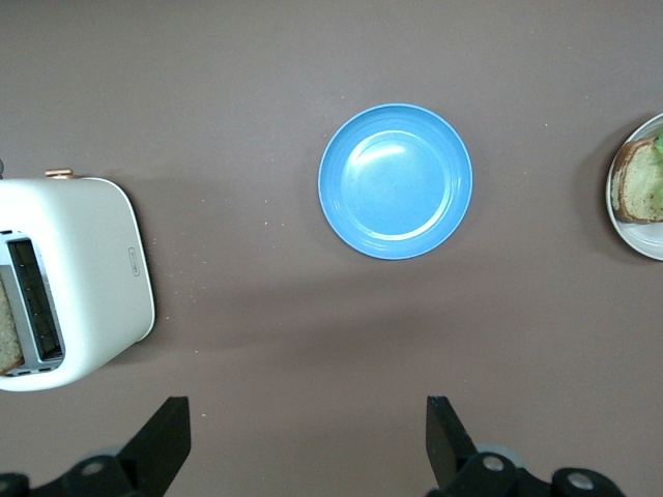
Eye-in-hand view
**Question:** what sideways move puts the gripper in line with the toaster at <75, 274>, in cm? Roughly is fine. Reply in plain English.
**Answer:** Measured left/right from the fingertips, the toaster at <75, 274> sits 26 cm left.

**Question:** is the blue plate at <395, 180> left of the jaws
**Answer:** no

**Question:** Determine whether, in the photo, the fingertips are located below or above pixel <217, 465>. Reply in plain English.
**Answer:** The fingertips appear above pixel <217, 465> in the photo.

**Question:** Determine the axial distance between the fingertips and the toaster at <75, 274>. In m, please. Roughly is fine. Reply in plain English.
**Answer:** The fingertips would draw even with the toaster at <75, 274> after a forward move of 0.25 m.

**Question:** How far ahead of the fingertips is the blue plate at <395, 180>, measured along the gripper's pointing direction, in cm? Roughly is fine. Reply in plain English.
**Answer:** The remaining forward travel before the fingers are even with the blue plate at <395, 180> is 38 cm.

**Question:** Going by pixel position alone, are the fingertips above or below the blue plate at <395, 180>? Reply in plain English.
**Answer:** In the frame, the fingertips are below the blue plate at <395, 180>.

